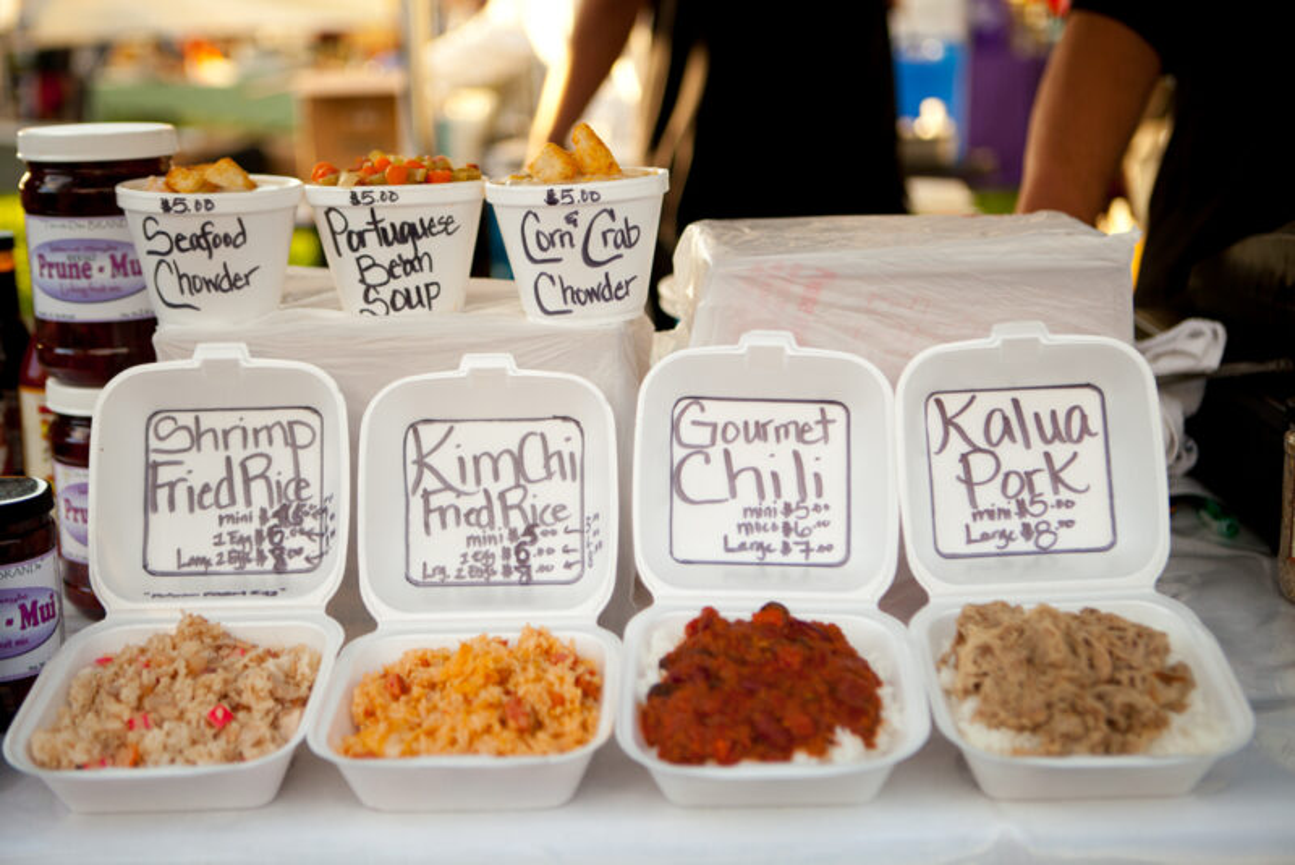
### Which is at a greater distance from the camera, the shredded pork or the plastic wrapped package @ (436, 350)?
the plastic wrapped package

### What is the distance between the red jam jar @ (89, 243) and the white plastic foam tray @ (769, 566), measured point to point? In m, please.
around 0.432 meters

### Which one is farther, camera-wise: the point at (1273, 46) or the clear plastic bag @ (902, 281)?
the point at (1273, 46)

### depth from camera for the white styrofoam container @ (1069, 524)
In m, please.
around 1.023 meters

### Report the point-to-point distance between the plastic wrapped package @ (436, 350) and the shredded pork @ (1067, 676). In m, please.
around 0.398 meters

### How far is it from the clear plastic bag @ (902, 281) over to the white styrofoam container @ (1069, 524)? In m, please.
around 0.170 meters

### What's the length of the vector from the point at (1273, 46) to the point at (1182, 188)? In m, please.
around 0.122 meters

